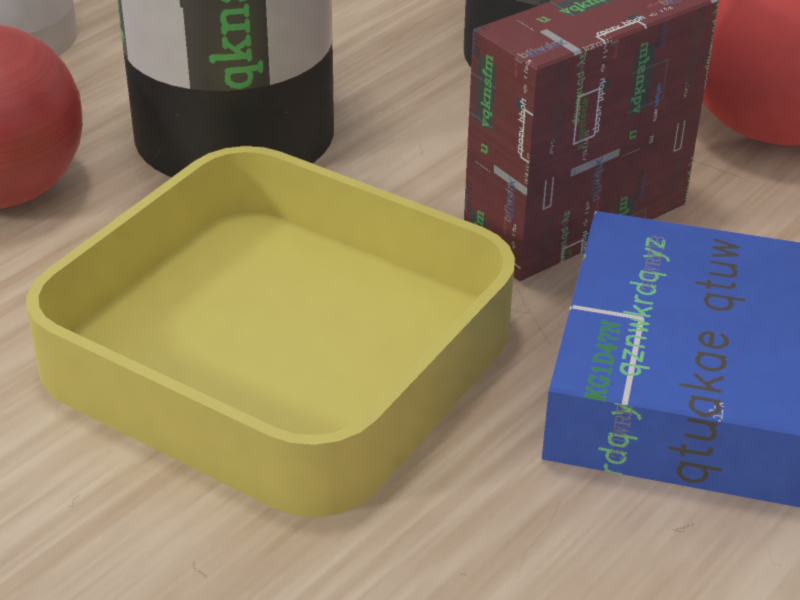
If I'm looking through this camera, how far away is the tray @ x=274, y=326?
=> 46.0 cm
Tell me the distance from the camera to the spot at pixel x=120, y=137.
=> 55.0 cm
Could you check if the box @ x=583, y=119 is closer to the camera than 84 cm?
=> Yes
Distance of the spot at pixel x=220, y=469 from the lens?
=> 40.8 cm
